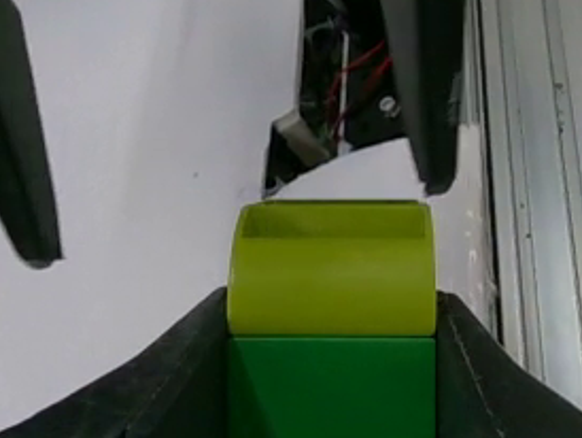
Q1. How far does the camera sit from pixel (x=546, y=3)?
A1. 48.0 cm

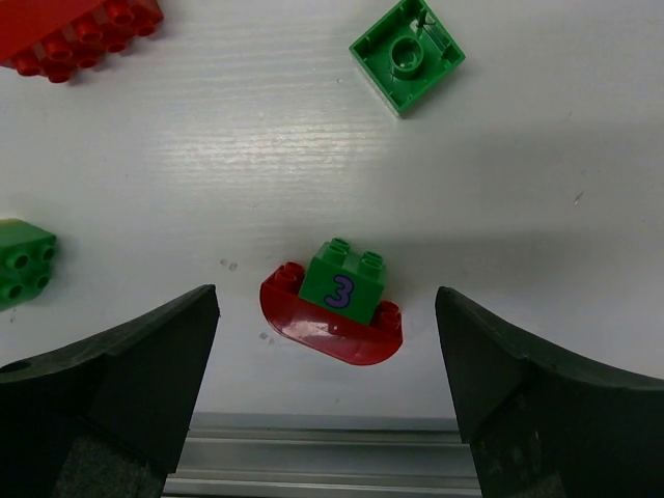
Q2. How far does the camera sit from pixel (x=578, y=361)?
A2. 8.2 cm

